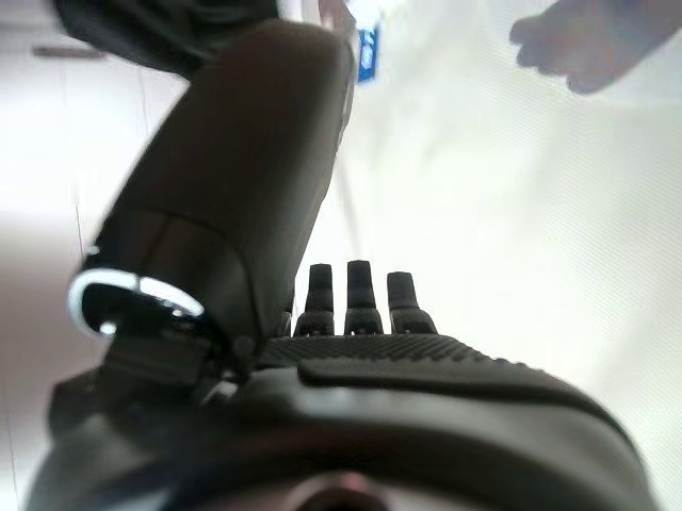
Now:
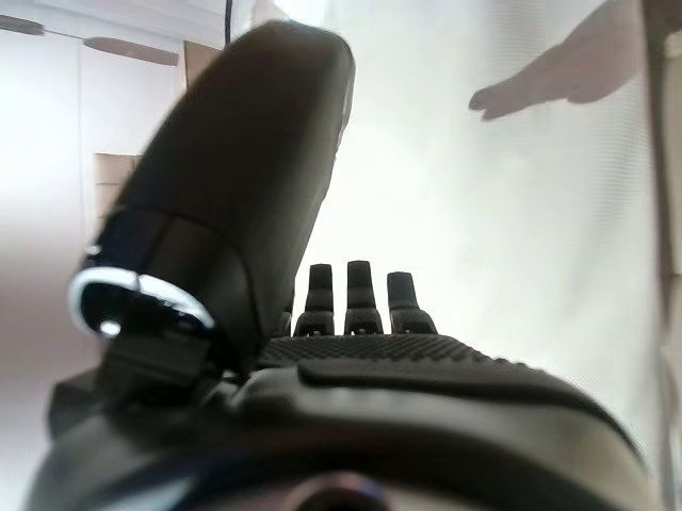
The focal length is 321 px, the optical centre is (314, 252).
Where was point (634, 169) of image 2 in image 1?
out of view
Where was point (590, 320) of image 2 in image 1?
out of view
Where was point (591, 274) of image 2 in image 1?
out of view
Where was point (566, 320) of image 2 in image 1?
out of view
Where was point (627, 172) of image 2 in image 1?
out of view
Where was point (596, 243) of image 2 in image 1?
out of view
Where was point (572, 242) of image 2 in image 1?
out of view
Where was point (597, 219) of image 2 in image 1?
out of view
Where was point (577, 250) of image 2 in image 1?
out of view
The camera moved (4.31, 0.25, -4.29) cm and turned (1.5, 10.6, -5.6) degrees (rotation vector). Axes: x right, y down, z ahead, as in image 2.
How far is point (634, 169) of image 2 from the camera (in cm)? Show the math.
Same point in image 1: out of view, so can't triangulate
Estimated depth ≈ 28.8 cm
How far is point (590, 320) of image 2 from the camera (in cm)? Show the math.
Same point in image 1: out of view, so can't triangulate
Estimated depth ≈ 29.1 cm
